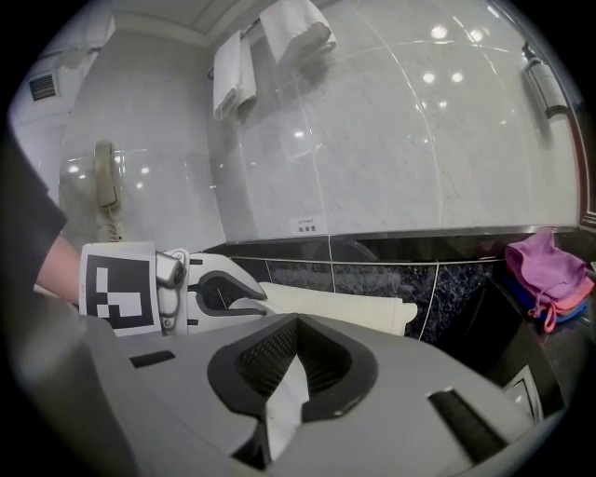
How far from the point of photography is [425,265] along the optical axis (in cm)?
22.0

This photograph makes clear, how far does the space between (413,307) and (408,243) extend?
0.13 metres

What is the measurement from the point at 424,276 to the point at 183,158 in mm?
805

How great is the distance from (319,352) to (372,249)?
249mm

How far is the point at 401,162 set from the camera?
0.20 meters

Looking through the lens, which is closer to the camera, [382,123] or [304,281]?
[382,123]

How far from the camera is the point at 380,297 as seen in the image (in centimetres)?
26.2

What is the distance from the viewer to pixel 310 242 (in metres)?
0.35

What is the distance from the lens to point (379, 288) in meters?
0.28

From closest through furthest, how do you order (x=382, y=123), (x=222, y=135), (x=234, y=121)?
(x=382, y=123) < (x=234, y=121) < (x=222, y=135)

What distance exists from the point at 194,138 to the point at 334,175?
59.2 centimetres

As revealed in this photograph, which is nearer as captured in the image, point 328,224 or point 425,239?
point 425,239

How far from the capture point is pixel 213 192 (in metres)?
0.51

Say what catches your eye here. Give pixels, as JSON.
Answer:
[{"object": "seat", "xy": [287, 400]}]

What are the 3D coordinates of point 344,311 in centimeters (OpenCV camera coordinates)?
(9.4, 14.3, 27.1)

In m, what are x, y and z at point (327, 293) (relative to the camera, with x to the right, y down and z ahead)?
(0.069, 0.124, 0.330)

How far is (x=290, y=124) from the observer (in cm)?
27.4

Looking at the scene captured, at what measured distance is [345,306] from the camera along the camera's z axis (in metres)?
0.28
